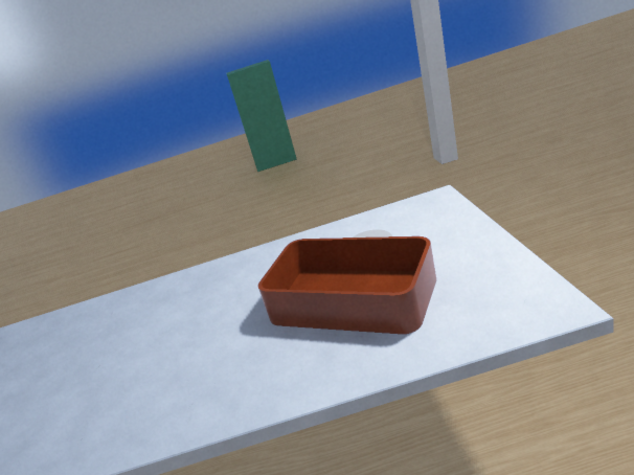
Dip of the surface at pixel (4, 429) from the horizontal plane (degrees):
0
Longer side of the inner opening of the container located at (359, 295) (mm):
277
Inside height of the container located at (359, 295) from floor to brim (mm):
73
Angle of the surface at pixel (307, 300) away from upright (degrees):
0
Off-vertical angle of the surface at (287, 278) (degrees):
1
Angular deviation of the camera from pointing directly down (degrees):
62
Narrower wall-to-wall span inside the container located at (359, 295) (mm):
167
